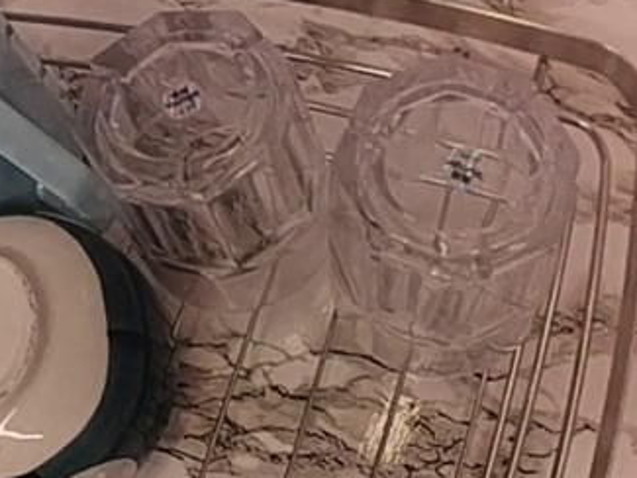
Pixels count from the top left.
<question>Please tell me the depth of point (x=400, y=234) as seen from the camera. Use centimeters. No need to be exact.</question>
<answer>Depth: 17 centimeters.</answer>
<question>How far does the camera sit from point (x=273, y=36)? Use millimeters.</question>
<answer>Point (x=273, y=36) sits about 334 millimeters away.</answer>
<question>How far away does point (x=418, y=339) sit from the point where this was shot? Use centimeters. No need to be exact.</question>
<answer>About 21 centimeters.</answer>
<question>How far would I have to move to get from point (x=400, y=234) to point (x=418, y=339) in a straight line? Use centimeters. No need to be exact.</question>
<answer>About 5 centimeters apart.</answer>
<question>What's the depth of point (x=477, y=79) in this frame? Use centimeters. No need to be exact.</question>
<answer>Approximately 18 centimeters.</answer>
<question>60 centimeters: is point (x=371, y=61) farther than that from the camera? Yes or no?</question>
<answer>No</answer>
